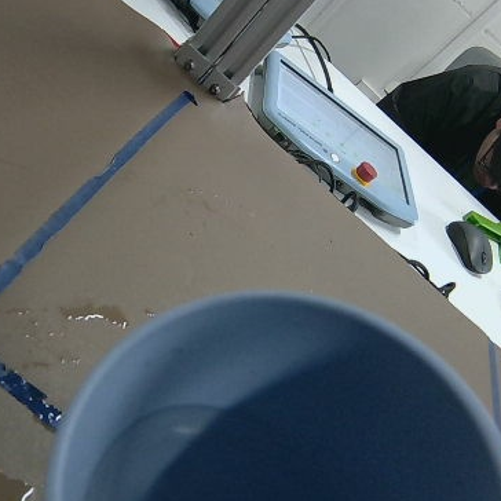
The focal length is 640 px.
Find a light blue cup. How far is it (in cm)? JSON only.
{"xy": [264, 408], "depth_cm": 17.5}
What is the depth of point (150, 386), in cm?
15.9
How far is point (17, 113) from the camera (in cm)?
41.8
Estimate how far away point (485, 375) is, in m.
0.608
